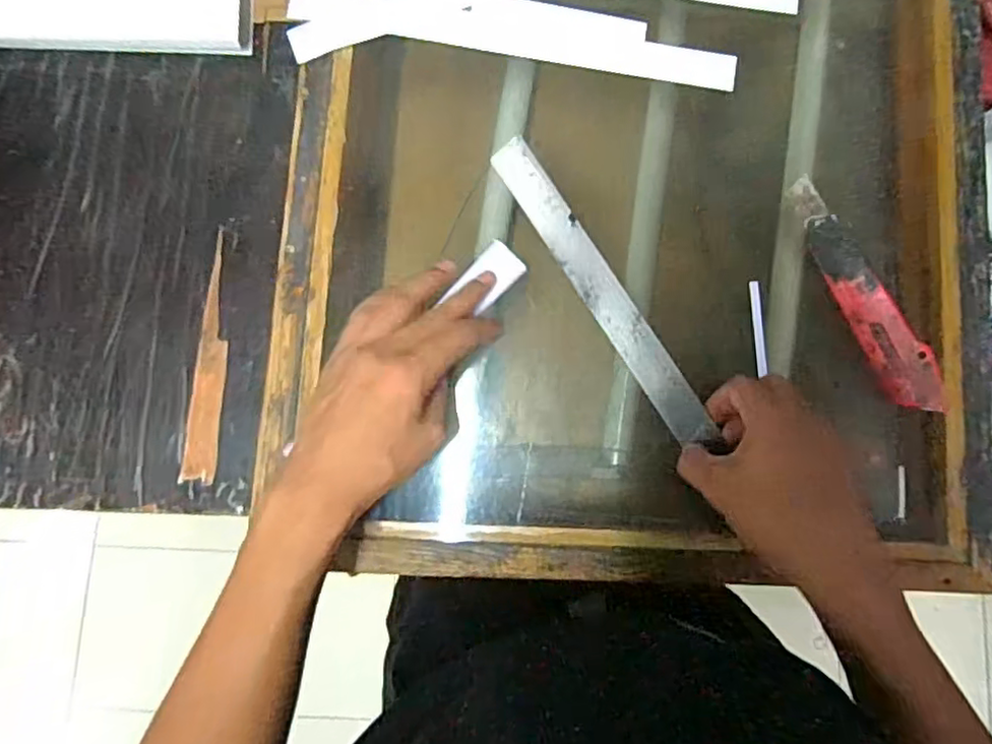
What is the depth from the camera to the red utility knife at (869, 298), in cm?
44.1
